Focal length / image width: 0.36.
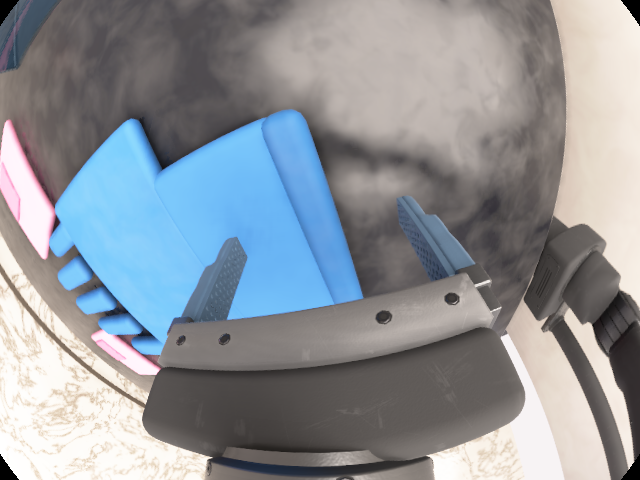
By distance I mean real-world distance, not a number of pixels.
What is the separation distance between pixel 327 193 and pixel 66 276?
455 millimetres

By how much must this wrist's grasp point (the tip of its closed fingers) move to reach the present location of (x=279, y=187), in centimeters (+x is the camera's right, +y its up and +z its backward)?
(-2.8, 3.2, -1.3)

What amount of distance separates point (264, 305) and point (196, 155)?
6.53 inches

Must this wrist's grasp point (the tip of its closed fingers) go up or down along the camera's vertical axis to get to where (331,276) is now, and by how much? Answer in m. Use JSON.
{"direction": "down", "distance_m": 0.041}

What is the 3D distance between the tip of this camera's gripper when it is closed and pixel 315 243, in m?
0.039

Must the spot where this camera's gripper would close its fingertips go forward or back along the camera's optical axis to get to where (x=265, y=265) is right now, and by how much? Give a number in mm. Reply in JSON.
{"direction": "forward", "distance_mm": 55}

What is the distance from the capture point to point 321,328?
2.46 inches

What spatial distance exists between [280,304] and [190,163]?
165 millimetres

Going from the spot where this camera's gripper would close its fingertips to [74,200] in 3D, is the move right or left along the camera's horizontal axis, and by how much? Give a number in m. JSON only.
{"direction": "left", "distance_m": 0.283}

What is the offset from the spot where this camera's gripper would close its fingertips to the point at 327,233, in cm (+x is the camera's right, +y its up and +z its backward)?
(0.8, -0.2, -3.2)

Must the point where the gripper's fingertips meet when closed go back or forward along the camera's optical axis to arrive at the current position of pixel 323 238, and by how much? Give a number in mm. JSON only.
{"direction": "forward", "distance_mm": 34}

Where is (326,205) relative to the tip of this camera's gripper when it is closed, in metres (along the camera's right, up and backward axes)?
(0.007, 0.019, -0.021)

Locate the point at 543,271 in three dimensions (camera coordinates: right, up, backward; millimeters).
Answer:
(512, -72, -353)

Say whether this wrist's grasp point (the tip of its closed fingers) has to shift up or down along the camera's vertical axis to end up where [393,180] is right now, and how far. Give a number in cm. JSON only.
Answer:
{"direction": "up", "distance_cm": 4.4}

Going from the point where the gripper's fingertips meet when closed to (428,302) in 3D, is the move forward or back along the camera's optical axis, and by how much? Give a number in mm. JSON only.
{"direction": "back", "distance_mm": 95}

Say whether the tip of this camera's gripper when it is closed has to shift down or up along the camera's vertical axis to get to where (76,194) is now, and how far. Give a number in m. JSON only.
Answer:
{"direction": "up", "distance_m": 0.044}

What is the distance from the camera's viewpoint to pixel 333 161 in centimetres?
17.9

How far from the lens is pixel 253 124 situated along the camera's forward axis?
145 millimetres

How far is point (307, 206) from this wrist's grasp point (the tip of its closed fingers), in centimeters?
2.6

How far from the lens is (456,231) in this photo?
21.8cm
